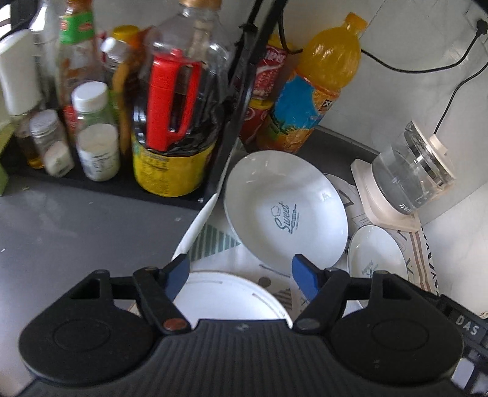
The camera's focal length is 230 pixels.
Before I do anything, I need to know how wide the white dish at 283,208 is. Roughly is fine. 20 centimeters
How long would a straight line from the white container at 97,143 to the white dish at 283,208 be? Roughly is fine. 28 centimeters
